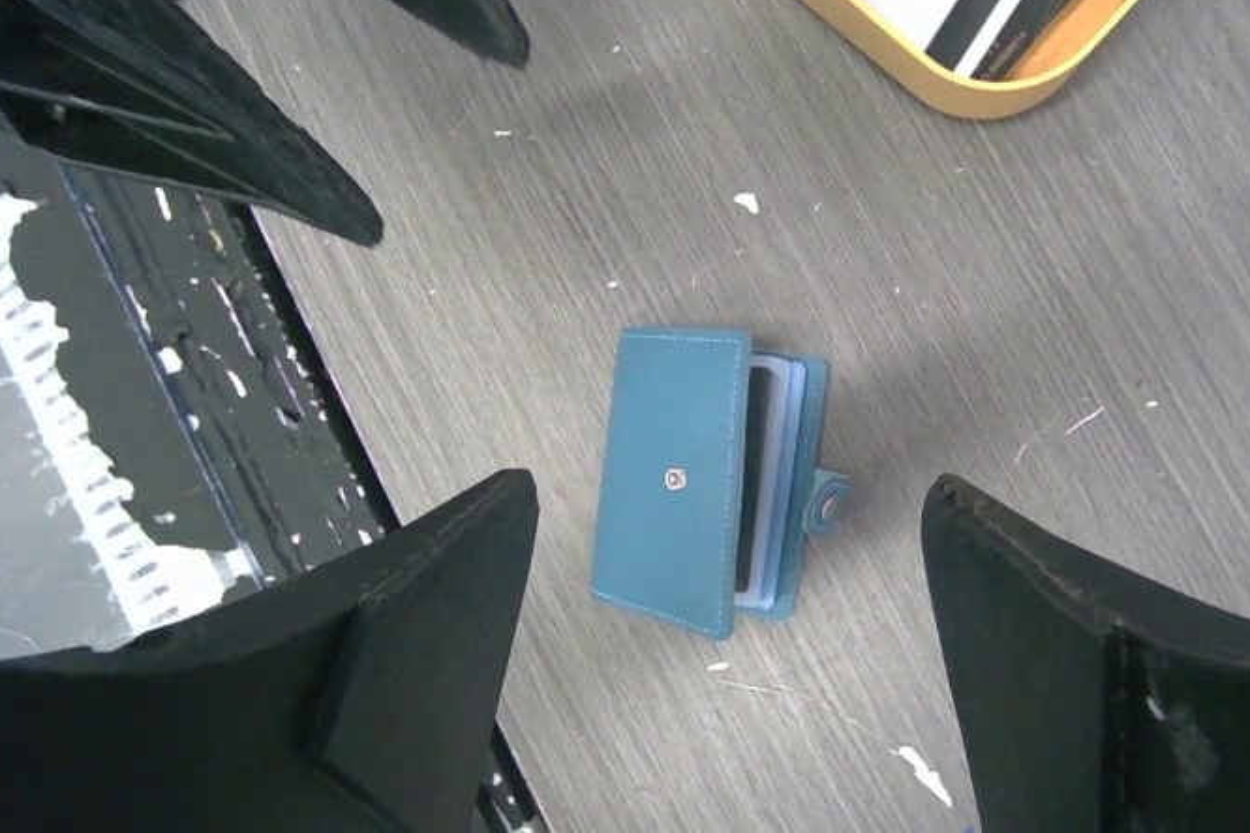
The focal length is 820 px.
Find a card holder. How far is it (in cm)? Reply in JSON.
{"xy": [669, 528], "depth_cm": 28.2}
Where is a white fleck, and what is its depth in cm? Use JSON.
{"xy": [905, 753], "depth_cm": 31.4}
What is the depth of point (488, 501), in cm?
12.6
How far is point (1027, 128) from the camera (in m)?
0.305
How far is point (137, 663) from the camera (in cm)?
6.1
